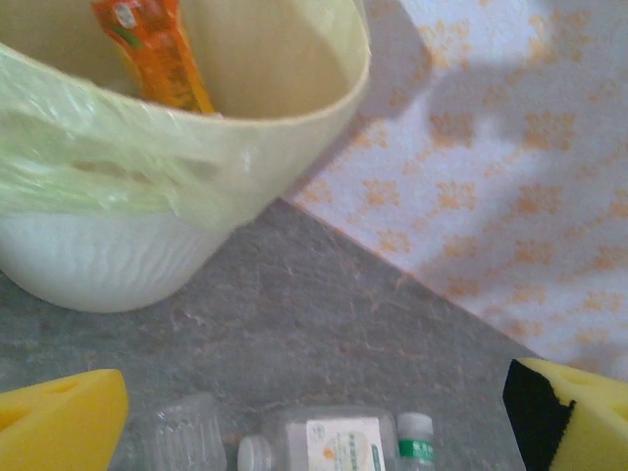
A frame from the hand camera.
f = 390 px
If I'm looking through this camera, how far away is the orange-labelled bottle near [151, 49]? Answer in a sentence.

The camera is separated from the orange-labelled bottle near [151, 49] by 30.4 cm.

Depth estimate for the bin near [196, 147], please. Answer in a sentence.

The bin near [196, 147] is at a depth of 15.8 cm.

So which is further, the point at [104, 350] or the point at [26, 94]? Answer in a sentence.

Of the two, the point at [104, 350] and the point at [26, 94], the farther is the point at [104, 350].

